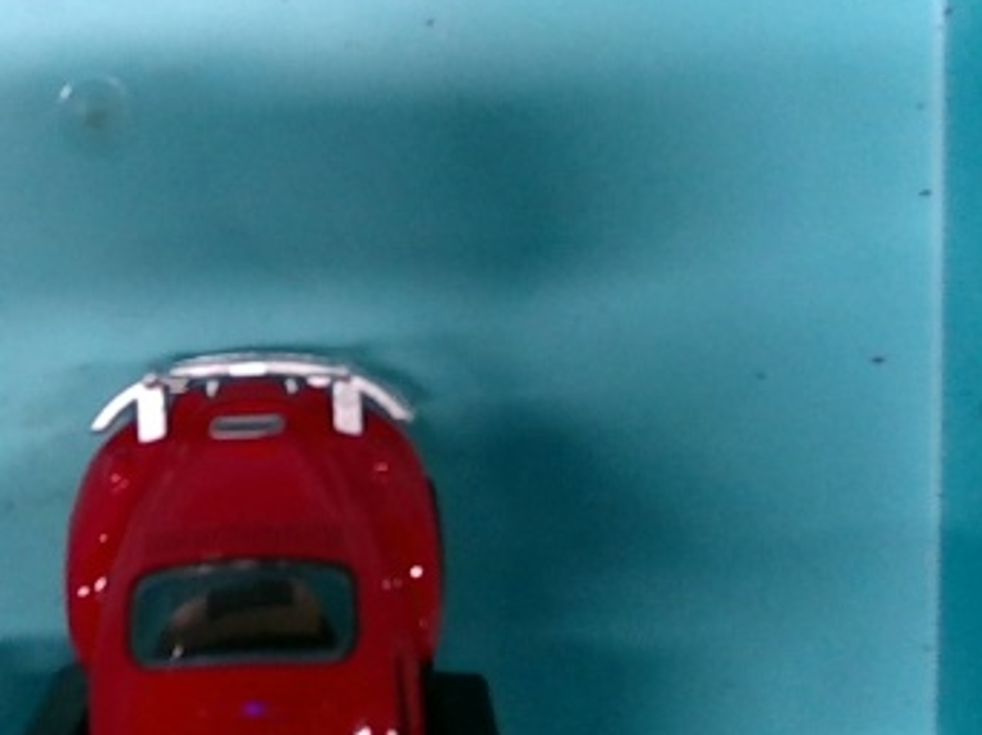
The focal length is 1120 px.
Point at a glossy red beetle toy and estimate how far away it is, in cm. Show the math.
Pixel: (251, 572)
Endpoints: (90, 684), (420, 684)
Size in pixels = 420 − 90 = 330 px
Real size ≈ 3.7 cm
Depth = focal length × real size ÷ size in pixels = 1120 × 3.7 ÷ 330 = 12.6 cm
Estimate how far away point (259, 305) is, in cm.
15.4
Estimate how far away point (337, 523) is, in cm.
13.1
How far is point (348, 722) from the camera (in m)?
0.118
